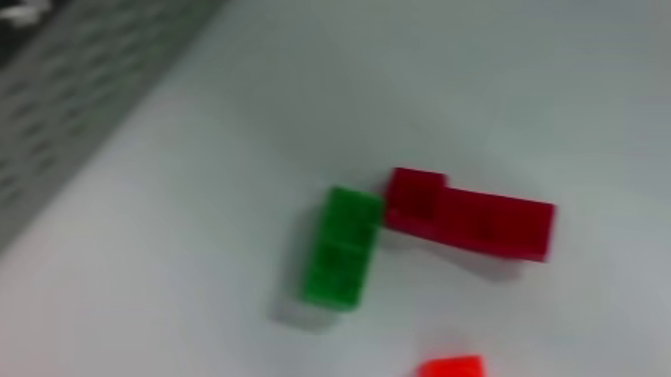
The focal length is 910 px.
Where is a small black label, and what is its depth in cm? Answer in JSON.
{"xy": [21, 11], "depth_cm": 15.4}
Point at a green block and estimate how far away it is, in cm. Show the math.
Pixel: (347, 238)
Opposite edges: (328, 308), (358, 192)
Span in pixels = √((358 − 328)² + (308 − 192)²) = 120 px
Physical span ≈ 3.3 cm
Depth = focal length × physical span / span in pixels = 910 × 3.3 / 120 = 25.0 cm
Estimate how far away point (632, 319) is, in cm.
26.5
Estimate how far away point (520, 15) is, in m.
0.292
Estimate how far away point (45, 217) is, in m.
0.244
